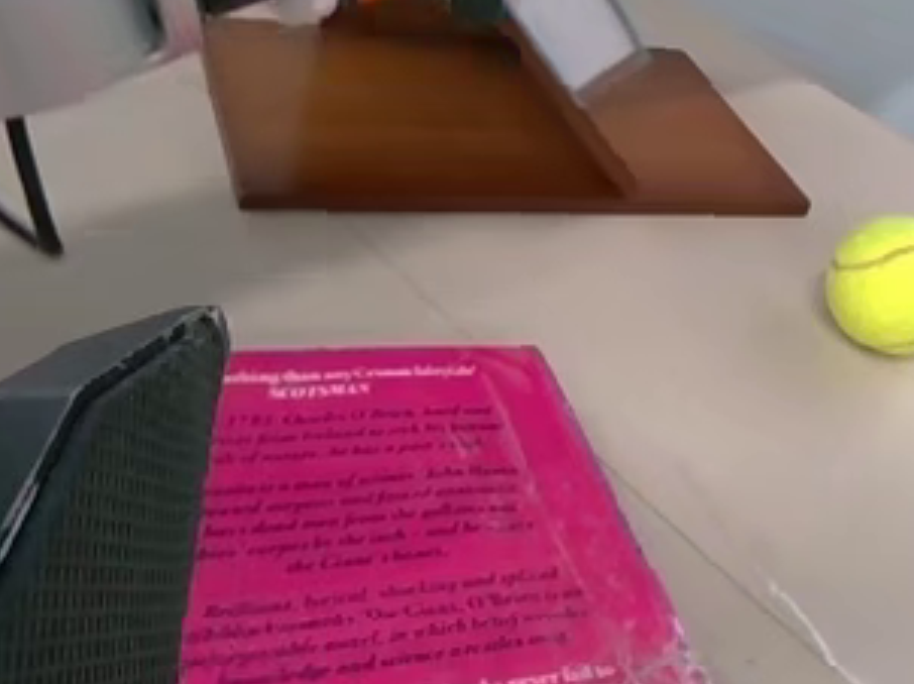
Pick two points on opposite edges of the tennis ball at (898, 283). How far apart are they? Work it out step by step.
Physical span ≈ 5.9 cm
Endpoints: (898, 216), (898, 355)
Span in pixels = 355 − 216 = 139 px
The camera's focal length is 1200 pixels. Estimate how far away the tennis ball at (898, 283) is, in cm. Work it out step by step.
Distance = focal length × physical span ÷ span in pixels = 1200 × 5.9 ÷ 139 = 50.9 cm
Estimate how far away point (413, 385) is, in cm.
39.6
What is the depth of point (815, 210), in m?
0.615
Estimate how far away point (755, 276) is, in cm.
54.9
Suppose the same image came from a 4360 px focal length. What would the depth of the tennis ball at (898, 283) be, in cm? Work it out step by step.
Distance = focal length × physical span ÷ span in pixels = 4360 × 5.9 ÷ 139 = 185.1 cm
